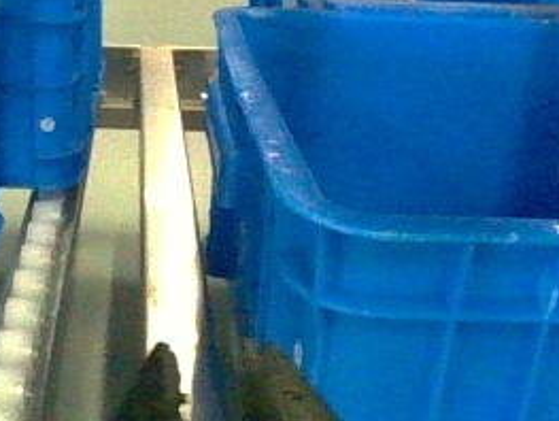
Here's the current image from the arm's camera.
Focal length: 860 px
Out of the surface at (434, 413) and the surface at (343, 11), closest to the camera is the surface at (434, 413).
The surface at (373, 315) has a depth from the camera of 0.258 m.
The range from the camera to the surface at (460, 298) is 0.260 m.
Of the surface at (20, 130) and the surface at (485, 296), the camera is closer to the surface at (485, 296).
